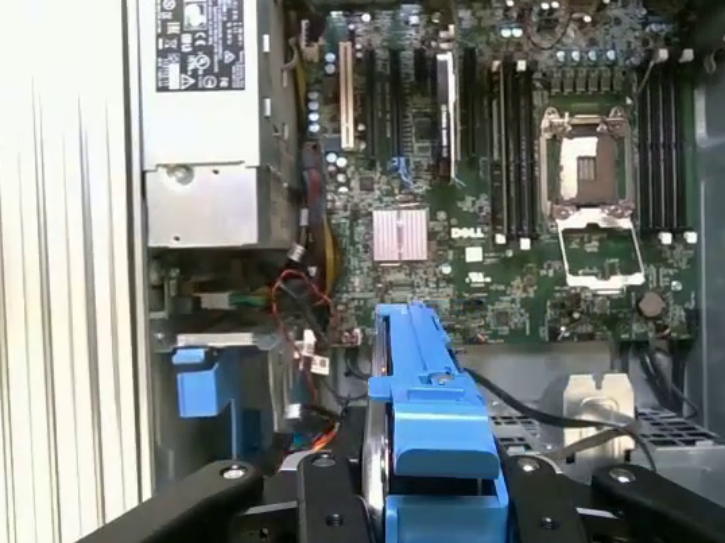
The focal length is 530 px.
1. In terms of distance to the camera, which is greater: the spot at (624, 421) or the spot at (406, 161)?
The spot at (406, 161).
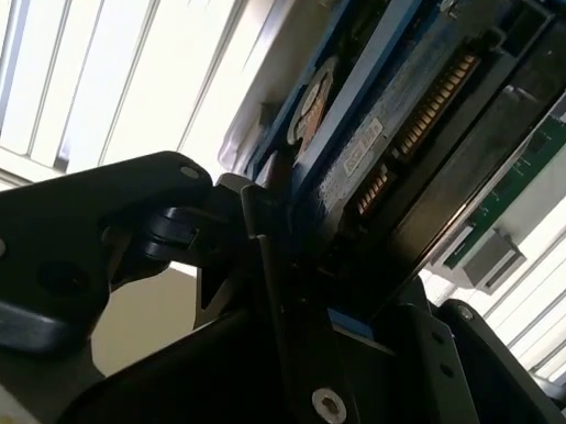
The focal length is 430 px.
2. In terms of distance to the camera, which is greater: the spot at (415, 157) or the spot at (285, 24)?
The spot at (285, 24).
